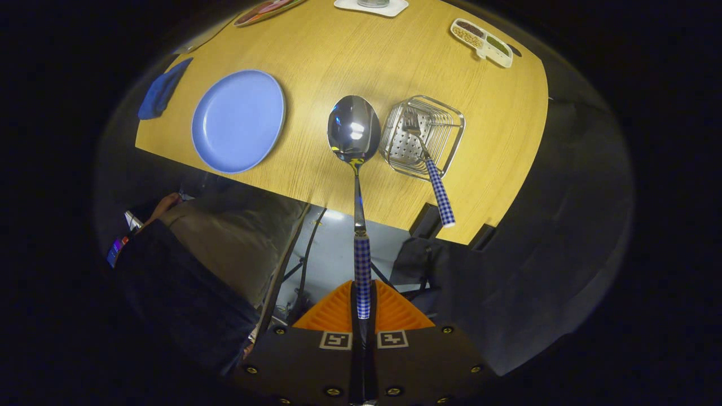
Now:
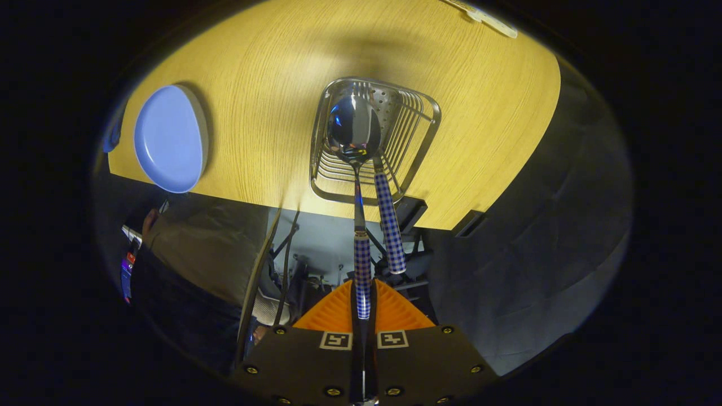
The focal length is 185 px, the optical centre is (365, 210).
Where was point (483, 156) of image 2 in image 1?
[490, 172]
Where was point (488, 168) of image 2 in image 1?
[494, 183]
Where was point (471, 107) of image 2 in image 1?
[479, 133]
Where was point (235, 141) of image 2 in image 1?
[303, 138]
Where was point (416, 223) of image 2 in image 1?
[438, 234]
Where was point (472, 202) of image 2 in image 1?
[485, 216]
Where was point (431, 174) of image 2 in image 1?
[452, 185]
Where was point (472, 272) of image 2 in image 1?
[482, 301]
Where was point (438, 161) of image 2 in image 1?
[458, 175]
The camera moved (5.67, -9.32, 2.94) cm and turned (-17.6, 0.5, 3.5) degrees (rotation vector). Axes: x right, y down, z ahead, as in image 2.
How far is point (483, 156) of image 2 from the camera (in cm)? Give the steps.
In image 1: (490, 172)
Lens distortion: too large to triangulate
Depth by eye ≈ 23.2 cm
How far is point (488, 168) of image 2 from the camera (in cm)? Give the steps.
In image 1: (494, 183)
Lens distortion: too large to triangulate
Depth by eye ≈ 25.0 cm
